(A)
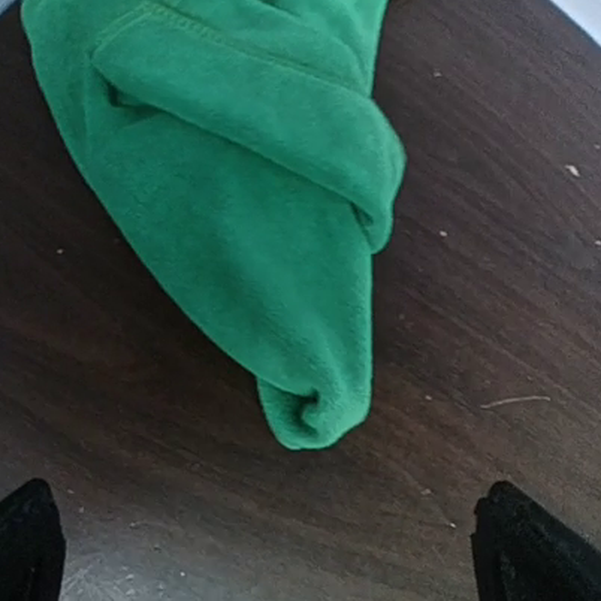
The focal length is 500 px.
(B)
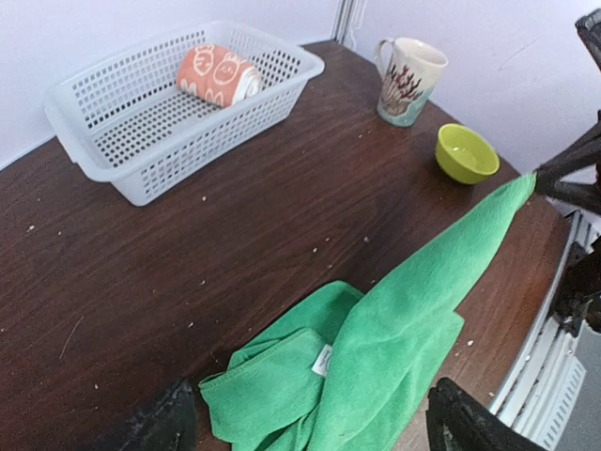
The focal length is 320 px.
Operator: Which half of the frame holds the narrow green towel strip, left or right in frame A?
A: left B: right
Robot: A
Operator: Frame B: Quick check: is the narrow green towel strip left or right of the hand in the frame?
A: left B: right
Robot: B
